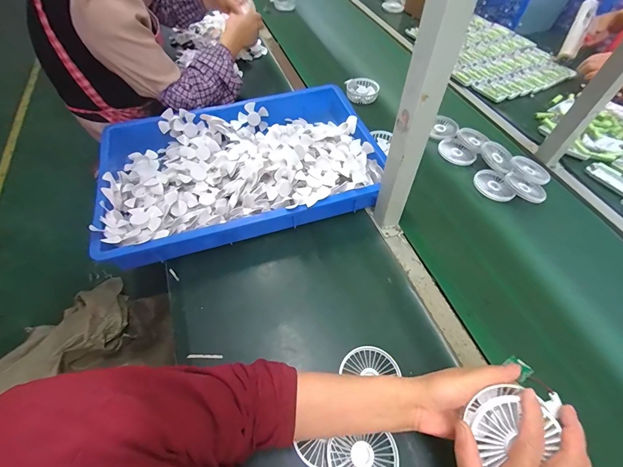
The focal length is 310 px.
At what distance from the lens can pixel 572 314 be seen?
567 mm

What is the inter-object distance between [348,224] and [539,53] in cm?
98.8

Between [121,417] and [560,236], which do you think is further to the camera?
[560,236]

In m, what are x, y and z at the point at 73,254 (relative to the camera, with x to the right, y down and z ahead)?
(-1.066, 0.093, 1.402)

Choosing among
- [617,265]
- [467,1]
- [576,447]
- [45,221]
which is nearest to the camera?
[576,447]

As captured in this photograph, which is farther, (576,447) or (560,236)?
(560,236)

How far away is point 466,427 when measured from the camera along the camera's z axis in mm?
326

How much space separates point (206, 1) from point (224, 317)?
3.083ft

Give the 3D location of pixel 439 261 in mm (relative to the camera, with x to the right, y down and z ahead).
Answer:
(291, 65, 713)

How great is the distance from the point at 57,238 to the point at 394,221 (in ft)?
4.969

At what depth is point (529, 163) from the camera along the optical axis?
71.4 centimetres

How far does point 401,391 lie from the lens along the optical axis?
1.150 ft

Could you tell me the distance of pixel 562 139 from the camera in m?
0.679

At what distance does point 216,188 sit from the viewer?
2.126 ft

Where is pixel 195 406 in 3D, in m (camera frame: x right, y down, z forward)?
(-0.100, 0.148, 0.268)

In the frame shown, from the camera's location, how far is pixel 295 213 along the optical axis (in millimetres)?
565

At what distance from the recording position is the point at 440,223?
0.719 meters

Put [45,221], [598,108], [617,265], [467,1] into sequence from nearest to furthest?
[467,1] < [617,265] < [598,108] < [45,221]

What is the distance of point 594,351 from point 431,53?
1.869ft

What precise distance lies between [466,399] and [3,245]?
1.932 m

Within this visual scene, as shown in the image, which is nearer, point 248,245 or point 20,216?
point 248,245

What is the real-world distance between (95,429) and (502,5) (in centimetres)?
250.4

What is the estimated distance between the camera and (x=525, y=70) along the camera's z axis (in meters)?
0.958
